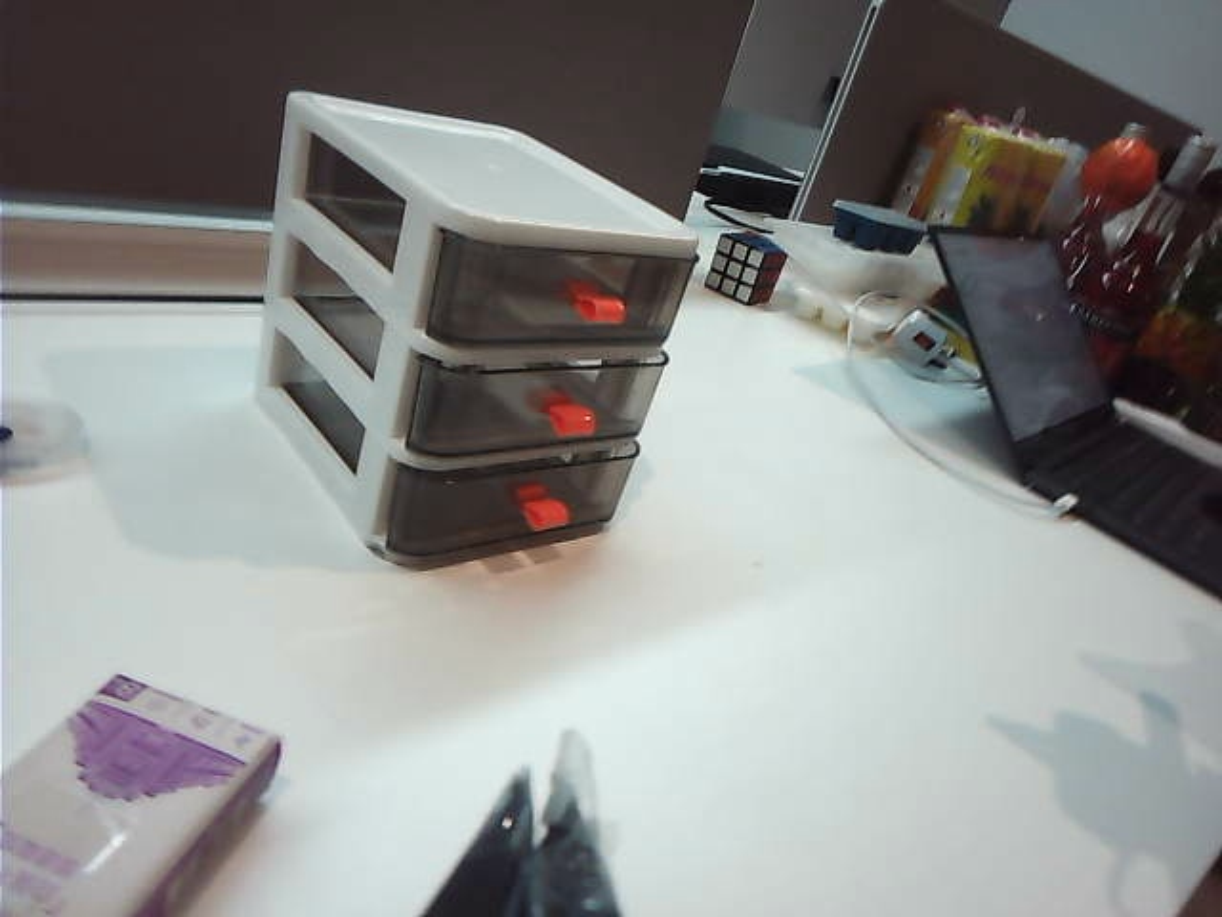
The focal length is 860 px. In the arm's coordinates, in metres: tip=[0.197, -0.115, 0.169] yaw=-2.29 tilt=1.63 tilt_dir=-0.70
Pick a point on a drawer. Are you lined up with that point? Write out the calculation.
Drawer: at (472, 409)
Going straight down, the gripper lands: below the picture
Error right in the picture ≈ -0.041 m
Error up in the picture ≈ 0.258 m
Picture right, in the arm's axes = (cos(yaw), sin(yaw)) = (cos(-2.29), sin(-2.29)) = (-0.659, -0.752)
Picture up, in the arm's axes = (-sin(yaw), cos(yaw)) = (0.752, -0.659)
Move = error right * picture right + error up * picture up = -0.041 * (-0.659, -0.752) + 0.258 * (0.752, -0.659) = (0.221, -0.139) m
New position = tip + move = (0.197, -0.115) + (0.221, -0.139) = (0.418, -0.254) m
Length of the move = sqrt(0.221^2 + (-0.139)^2) = 0.261 m
Lined up (within 0.02 m)? 0.261 >= 0.02, so no
